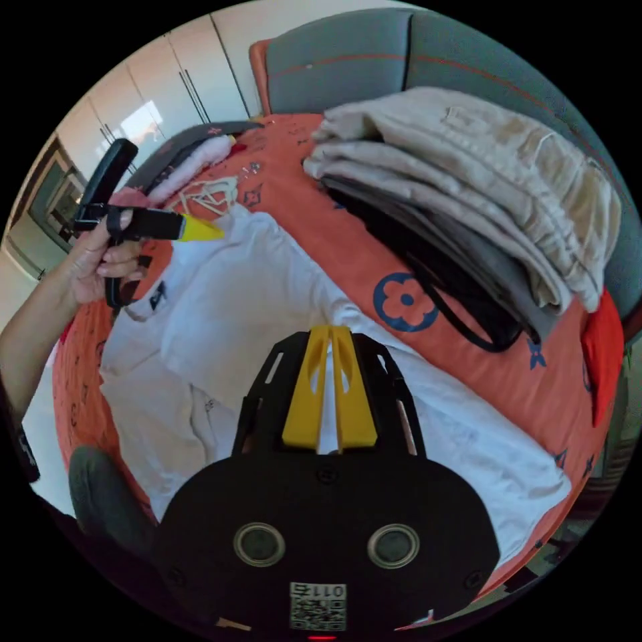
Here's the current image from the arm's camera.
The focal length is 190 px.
Please report the distance between the lens and point 328,255. Report lengths in inches. 9.4 inches
Check if point 404,204 is closer to camera than point 187,394. yes
Estimate depth: point 388,243. Report lengths in inches. 9.2 inches
Tell me how far into the scene point 398,311 sits, measured from the camera. Report lengths in inches. 8.0 inches
